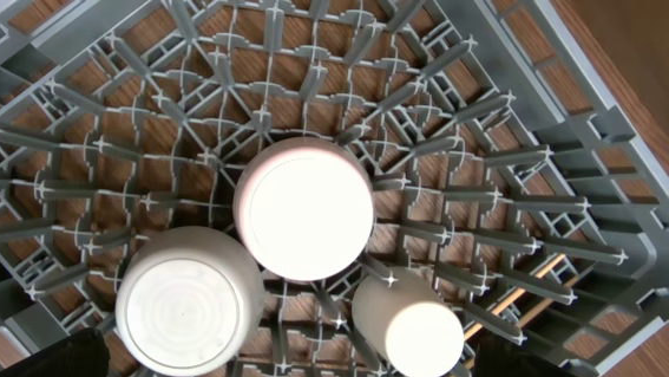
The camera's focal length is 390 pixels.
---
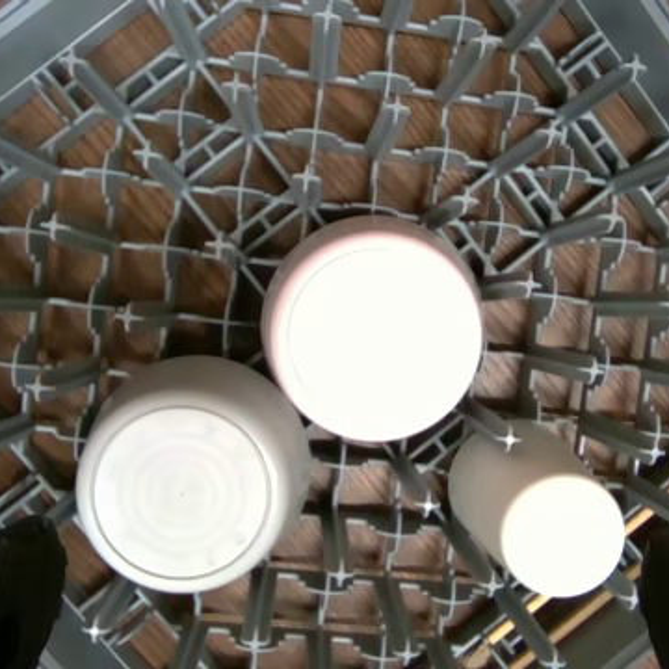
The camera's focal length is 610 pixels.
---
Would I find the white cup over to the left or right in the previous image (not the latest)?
left
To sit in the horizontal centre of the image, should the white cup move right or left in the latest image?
right
